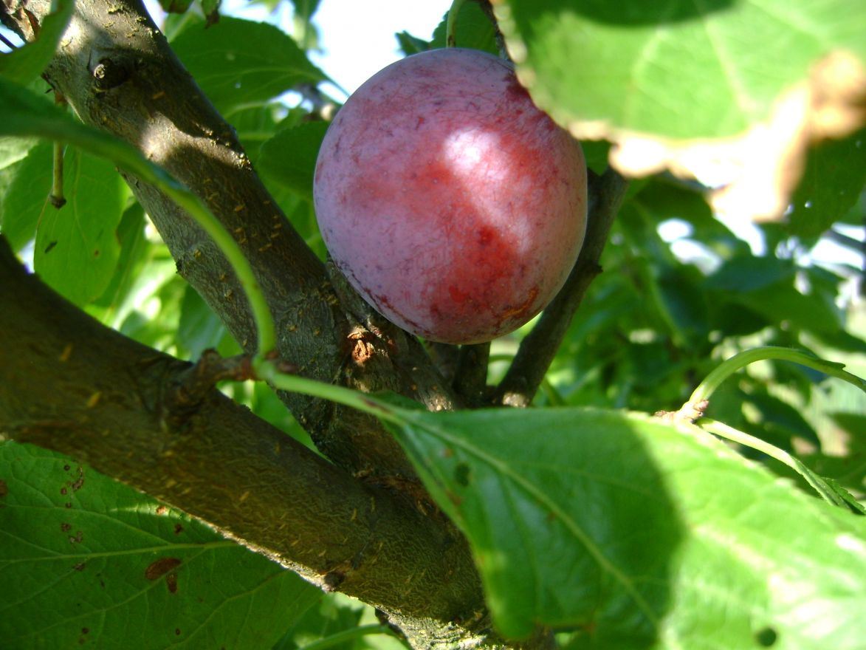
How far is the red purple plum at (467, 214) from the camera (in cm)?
10.1
